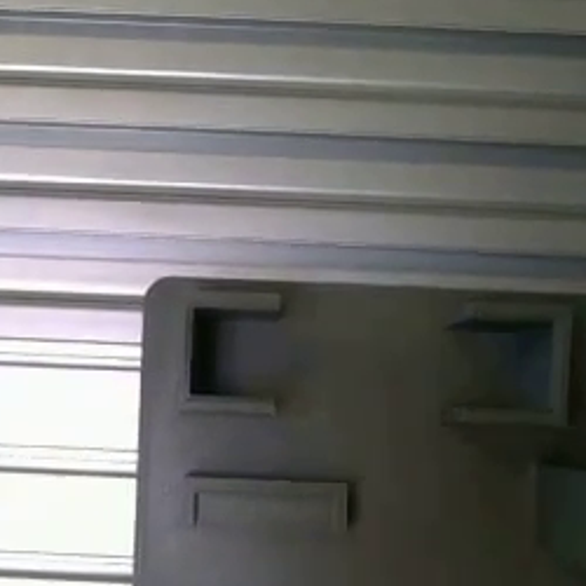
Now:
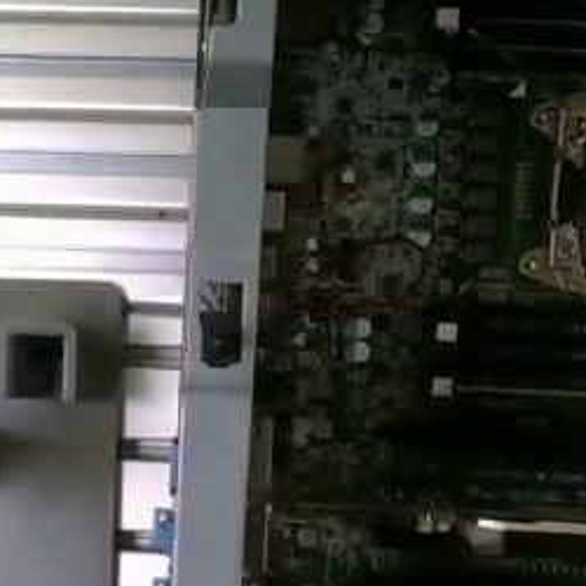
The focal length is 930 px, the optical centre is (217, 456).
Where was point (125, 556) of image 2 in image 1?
out of view
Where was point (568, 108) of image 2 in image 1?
out of view
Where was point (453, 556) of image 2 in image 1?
out of view
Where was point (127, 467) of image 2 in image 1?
out of view
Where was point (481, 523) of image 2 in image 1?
out of view
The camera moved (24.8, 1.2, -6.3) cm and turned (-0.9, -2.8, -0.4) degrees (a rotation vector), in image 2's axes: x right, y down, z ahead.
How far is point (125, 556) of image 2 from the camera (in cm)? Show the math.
Same point in image 1: out of view, so can't triangulate
Estimated depth ≈ 39.9 cm
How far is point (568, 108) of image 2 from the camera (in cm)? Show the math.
Same point in image 1: out of view, so can't triangulate
Estimated depth ≈ 35.2 cm
